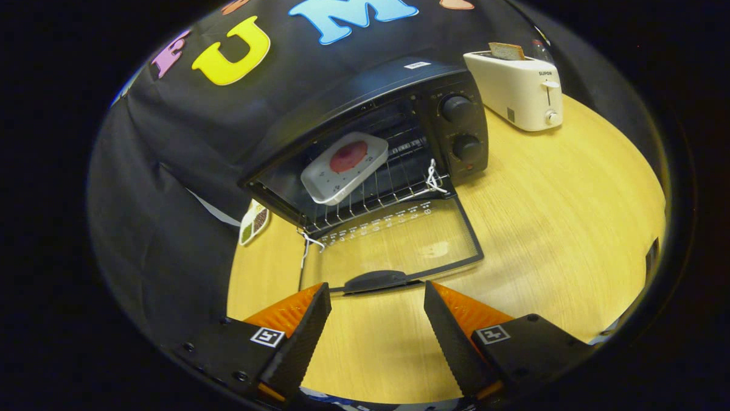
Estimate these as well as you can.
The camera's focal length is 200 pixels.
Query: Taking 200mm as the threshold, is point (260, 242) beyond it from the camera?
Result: yes
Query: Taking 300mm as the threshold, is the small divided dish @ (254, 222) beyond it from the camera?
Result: yes
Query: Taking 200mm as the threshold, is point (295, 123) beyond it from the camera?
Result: yes
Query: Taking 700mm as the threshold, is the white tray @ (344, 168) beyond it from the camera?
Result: no
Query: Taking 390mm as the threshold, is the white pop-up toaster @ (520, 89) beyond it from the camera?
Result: no
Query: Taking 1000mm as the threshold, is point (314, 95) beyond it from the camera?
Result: no
